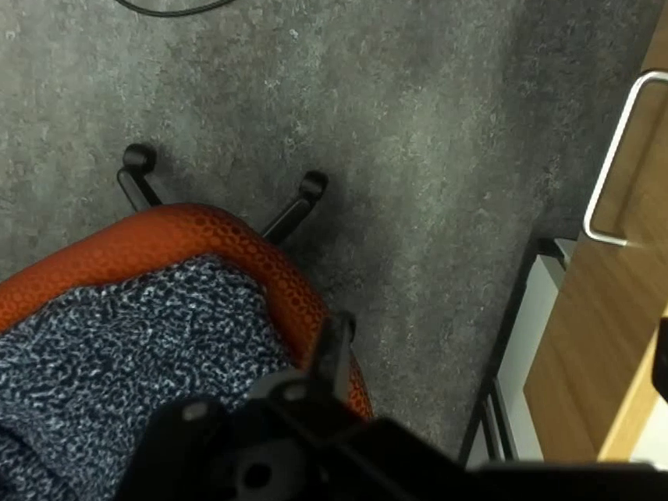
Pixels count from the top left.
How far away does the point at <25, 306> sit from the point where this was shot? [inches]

29.5in

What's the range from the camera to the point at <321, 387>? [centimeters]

12.0cm

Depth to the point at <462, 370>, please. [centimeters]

124.8cm

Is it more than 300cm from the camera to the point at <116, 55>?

Nope

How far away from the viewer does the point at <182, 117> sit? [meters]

1.182m

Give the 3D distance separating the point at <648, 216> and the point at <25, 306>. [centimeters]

71.3cm

